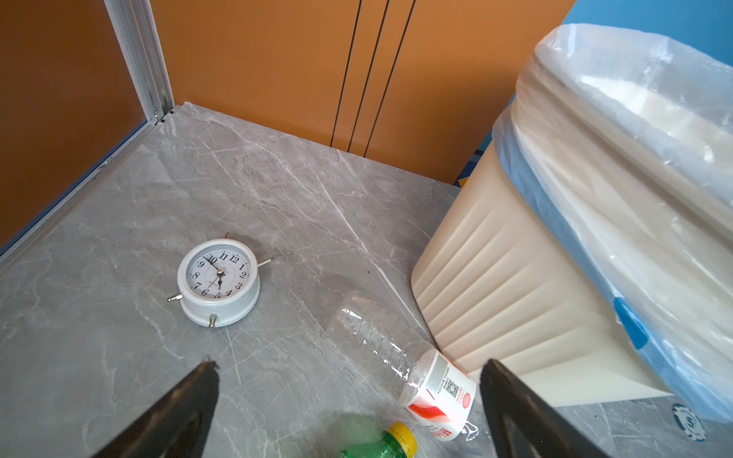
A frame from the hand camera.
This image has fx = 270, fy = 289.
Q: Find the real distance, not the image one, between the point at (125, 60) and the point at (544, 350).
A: About 677 mm apart.
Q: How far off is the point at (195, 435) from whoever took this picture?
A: 78 mm.
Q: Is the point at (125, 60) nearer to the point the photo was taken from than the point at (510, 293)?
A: No.
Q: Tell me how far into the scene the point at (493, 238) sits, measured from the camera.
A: It's roughly 249 mm from the lens.
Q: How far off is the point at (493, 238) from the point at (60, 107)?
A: That's roughly 564 mm.
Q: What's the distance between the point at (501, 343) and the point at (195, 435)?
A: ~262 mm
